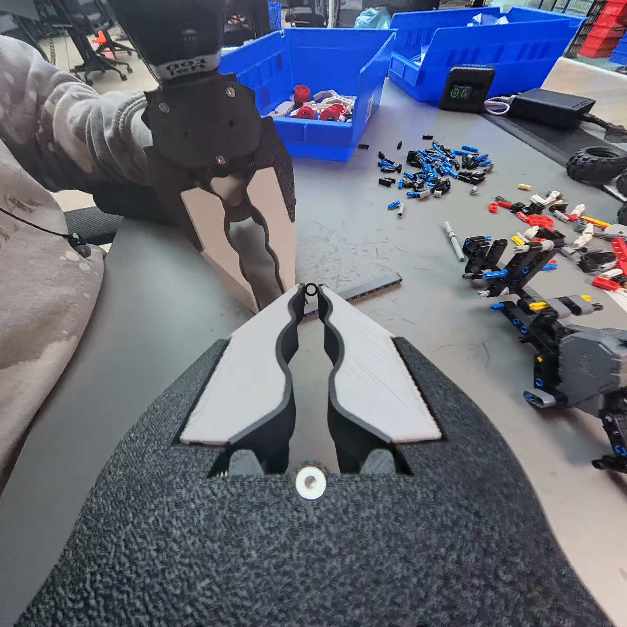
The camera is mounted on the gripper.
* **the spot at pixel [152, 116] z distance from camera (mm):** 167
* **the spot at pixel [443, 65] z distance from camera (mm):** 483
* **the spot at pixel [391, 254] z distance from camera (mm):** 265
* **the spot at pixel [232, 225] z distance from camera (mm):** 303
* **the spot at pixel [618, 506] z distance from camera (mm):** 140
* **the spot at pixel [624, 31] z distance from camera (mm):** 3110
